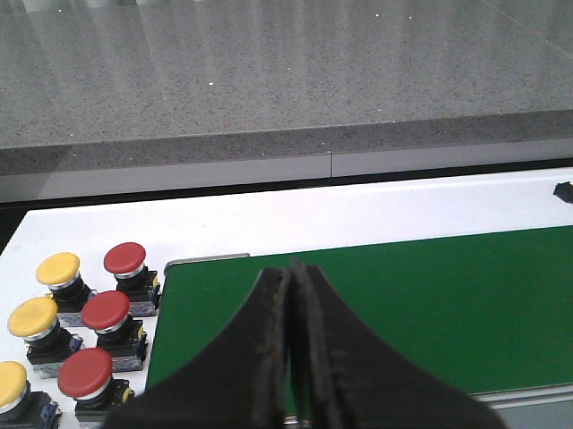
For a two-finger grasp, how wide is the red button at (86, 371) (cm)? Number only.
3.8
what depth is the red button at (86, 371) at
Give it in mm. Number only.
325
